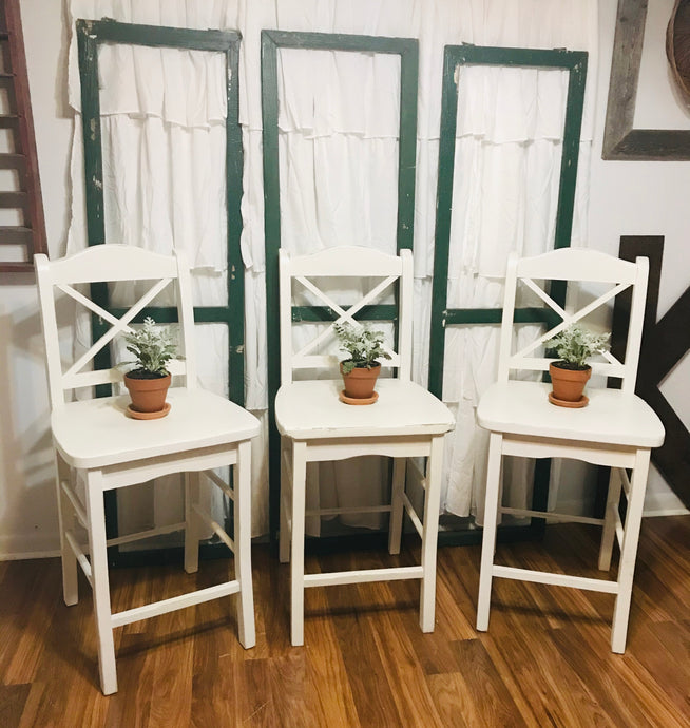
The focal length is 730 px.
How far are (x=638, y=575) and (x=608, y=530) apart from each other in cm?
19

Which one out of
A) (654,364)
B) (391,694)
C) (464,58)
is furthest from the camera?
(654,364)

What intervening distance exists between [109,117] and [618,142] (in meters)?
1.68

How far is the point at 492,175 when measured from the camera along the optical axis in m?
2.42

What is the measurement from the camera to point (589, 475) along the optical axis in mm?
2863

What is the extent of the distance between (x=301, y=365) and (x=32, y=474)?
39.5 inches

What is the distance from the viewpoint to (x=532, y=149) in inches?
95.3

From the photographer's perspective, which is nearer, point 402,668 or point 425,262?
point 402,668

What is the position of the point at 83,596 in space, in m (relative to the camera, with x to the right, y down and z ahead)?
(-0.84, 0.75, 2.36)

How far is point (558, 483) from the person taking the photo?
282 cm

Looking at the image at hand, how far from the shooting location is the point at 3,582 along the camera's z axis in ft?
7.91

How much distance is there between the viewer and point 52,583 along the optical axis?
7.91ft

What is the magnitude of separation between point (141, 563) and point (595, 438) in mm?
1554

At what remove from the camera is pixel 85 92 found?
213cm

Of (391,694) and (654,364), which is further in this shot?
(654,364)

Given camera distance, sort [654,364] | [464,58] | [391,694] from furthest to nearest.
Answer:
[654,364], [464,58], [391,694]

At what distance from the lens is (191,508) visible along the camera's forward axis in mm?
2381

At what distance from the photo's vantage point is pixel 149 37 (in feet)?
6.98

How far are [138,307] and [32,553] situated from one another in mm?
1020

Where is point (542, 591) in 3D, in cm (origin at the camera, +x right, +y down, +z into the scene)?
(65, 75, 242)

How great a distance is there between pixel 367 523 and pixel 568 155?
1457mm

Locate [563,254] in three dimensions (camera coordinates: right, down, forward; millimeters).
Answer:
(710, -354, 2371)

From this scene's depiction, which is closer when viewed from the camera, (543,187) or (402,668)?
(402,668)
